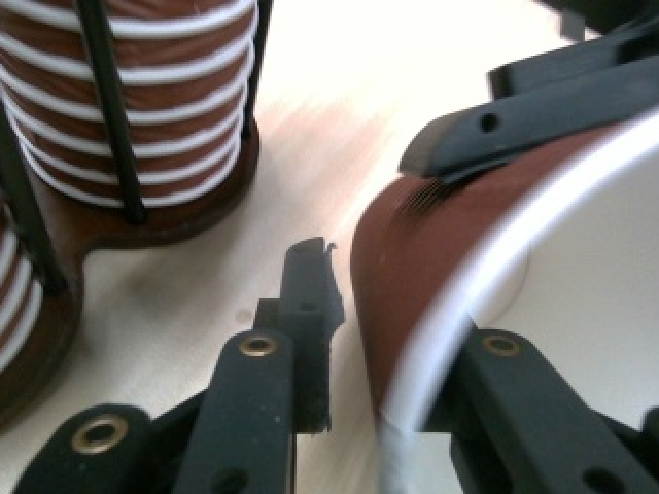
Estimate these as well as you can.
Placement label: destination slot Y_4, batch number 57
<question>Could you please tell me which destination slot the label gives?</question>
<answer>The label gives the destination slot as Y_4.</answer>
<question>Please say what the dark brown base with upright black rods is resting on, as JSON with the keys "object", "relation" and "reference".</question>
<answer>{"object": "dark brown base with black rods", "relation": "on", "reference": "pale tabletop"}</answer>
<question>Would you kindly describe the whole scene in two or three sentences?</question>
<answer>Black gripper parts reach in from the bottom and the right, around a brown cup with a white rim that is close to the camera. At the upper left, stacks of similar brown and white cups stand between black rods on a dark brown base. Everything is set against a pale, brightly lit surface.</answer>
<question>In terms of depth, which comes first from the camera: the spot at <336, 122> or the dark holder seen at <132, 221>?</question>
<answer>dark holder seen at <132, 221></answer>
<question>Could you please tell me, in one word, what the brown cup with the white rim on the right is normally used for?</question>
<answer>Drinking</answer>
